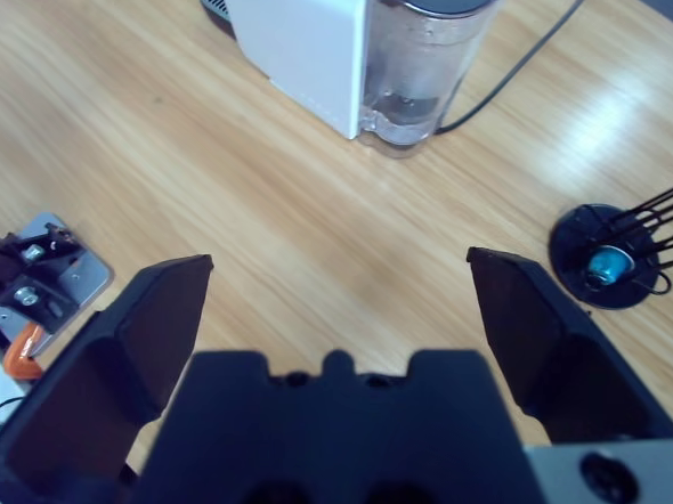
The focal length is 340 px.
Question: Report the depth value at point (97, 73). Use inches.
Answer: Relative to the camera, point (97, 73) sits at a depth of 16.4 in.

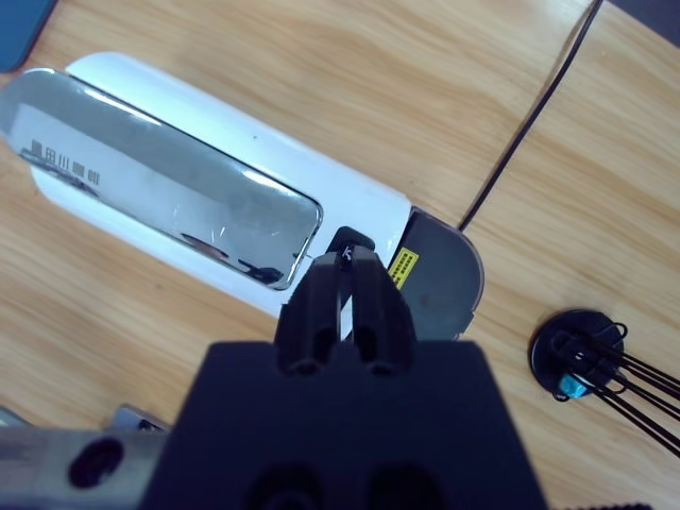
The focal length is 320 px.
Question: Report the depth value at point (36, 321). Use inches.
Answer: Relative to the camera, point (36, 321) sits at a depth of 15.9 in.

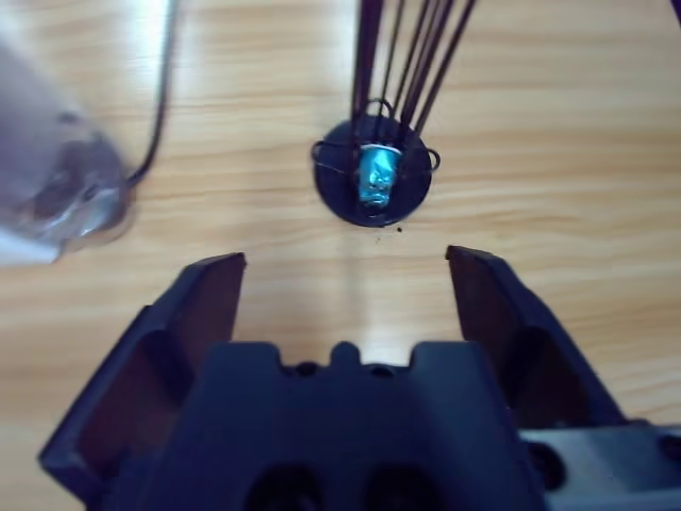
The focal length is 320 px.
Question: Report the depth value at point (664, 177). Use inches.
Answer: Relative to the camera, point (664, 177) sits at a depth of 12.4 in.

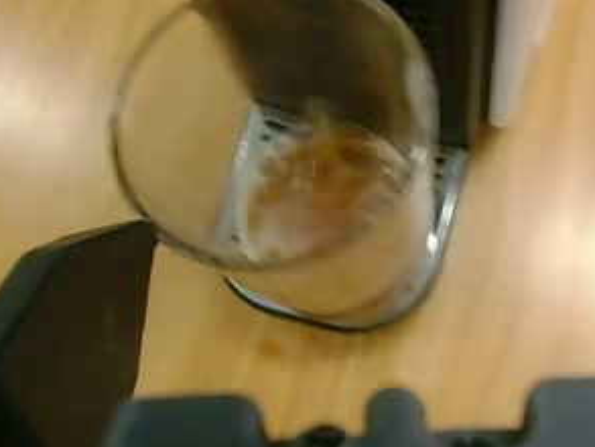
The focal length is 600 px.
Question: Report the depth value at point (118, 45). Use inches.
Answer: Relative to the camera, point (118, 45) sits at a depth of 11.6 in.

